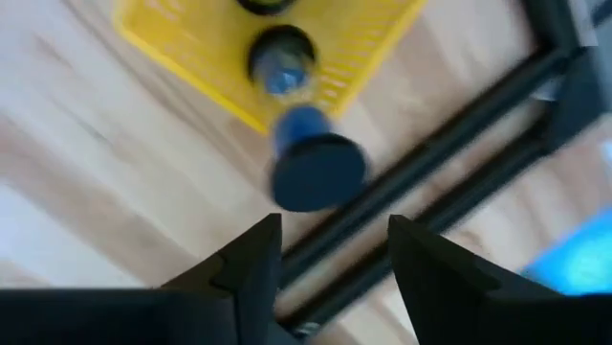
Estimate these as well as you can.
Input: Please state the horizontal and vertical adjustment that aligns the gripper's axis with the yellow tray near column 196, row 34.
Output: 80 millimeters to the left and 70 millimeters up should do it.
Input: Is the gripper going to be short of the yellow tray near column 196, row 34 even after moving 70 millimeters in the direction it points? (Y/N)
Output: Y.
